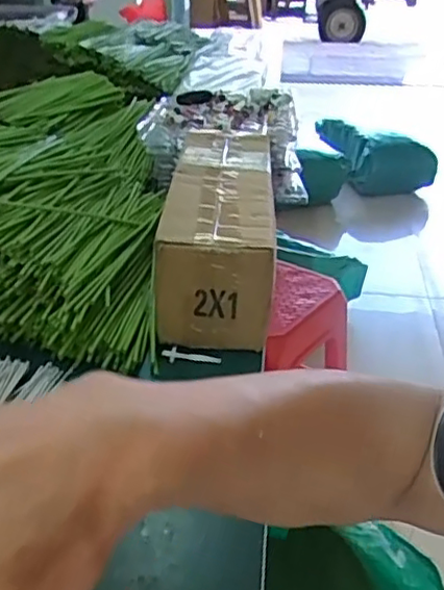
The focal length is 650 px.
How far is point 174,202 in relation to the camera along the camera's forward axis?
740mm

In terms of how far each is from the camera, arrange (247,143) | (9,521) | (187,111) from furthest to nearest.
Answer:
1. (187,111)
2. (247,143)
3. (9,521)

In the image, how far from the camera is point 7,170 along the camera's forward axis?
787 millimetres

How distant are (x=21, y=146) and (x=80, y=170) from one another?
0.314 ft

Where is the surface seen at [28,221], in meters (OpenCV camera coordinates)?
(-0.221, -0.084, 0.742)

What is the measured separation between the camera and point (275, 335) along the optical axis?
122.9 cm

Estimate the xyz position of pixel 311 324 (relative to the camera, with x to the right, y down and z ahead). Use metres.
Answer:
(0.177, 0.058, 1.293)

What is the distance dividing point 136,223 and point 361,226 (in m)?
1.999

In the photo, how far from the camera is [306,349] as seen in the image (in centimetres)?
137.7

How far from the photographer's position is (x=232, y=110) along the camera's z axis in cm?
110.4

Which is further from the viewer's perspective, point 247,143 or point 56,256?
point 247,143

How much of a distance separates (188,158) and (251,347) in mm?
292

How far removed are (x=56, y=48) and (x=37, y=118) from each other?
32.1 cm

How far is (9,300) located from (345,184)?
1965 mm

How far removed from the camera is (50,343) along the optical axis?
0.691m

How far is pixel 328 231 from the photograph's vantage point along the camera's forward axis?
2736mm

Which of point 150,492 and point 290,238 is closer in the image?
point 150,492

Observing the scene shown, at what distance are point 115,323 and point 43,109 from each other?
52.8 centimetres

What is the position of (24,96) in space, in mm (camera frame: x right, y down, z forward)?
(-318, -320, 1055)

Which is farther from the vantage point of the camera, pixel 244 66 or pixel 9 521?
pixel 244 66

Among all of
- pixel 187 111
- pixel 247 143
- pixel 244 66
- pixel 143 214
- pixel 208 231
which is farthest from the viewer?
pixel 244 66

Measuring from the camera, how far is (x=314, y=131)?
106.76 inches

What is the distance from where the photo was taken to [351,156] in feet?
7.939
